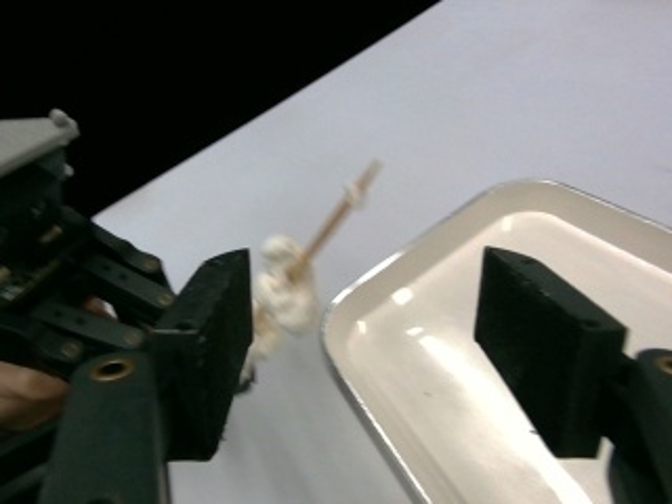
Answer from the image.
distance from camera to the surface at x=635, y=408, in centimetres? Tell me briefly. From where the picture was taken, the surface at x=635, y=408 is about 6.3 cm away.
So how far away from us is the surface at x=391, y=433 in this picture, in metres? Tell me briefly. In this image, the depth of the surface at x=391, y=433 is roughly 0.193 m.
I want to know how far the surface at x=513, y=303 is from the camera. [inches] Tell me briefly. The range from the camera to the surface at x=513, y=303 is 3.5 in.
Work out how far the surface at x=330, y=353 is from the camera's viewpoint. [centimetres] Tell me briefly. From the lens, the surface at x=330, y=353 is about 21.9 cm away.
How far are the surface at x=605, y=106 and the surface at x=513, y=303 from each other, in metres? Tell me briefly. The distance of the surface at x=605, y=106 from the surface at x=513, y=303 is about 0.274 m.
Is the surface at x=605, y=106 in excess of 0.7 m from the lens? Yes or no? no
